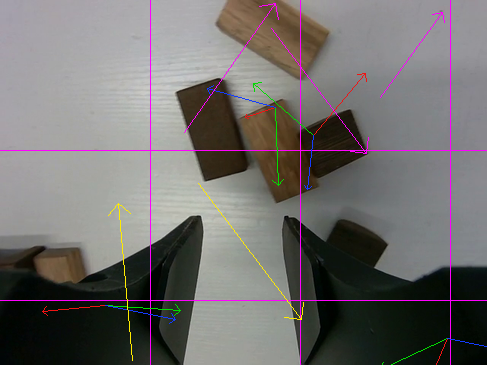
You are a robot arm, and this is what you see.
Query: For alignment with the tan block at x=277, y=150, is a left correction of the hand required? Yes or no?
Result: no
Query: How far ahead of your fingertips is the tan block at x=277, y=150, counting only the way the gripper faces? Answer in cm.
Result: about 5.3 centimeters
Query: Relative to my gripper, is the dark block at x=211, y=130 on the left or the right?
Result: left
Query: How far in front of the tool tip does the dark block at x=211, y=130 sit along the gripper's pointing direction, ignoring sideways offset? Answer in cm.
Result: about 6.5 centimeters
